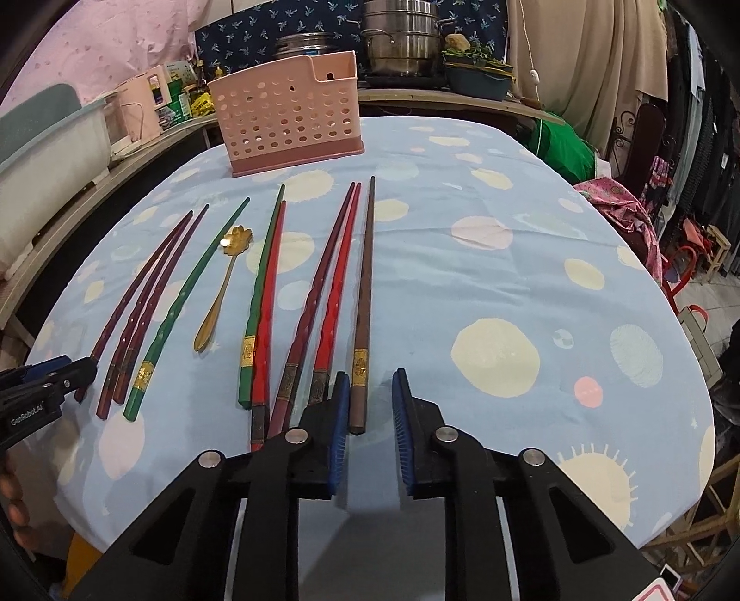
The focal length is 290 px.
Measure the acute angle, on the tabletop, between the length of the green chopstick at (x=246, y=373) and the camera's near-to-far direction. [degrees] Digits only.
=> 7
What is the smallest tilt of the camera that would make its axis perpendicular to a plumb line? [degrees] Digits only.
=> 48
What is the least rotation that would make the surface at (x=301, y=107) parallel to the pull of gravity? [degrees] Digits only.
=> 1
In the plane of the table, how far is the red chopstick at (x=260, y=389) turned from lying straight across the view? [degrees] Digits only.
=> 86
